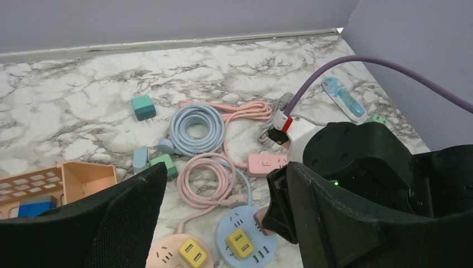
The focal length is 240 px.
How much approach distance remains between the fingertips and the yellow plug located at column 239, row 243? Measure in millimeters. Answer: approx. 31 mm
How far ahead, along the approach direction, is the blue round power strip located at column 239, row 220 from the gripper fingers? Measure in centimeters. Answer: approx. 8.2 cm
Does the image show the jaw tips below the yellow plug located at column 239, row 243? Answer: no
